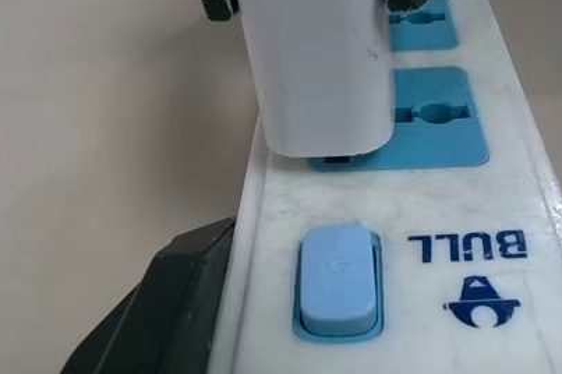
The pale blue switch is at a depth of 7.7 cm.
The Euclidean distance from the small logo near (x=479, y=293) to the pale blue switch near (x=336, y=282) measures 2.0 cm.
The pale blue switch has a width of 1.1 cm.
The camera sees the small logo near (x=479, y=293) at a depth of 7.8 cm.
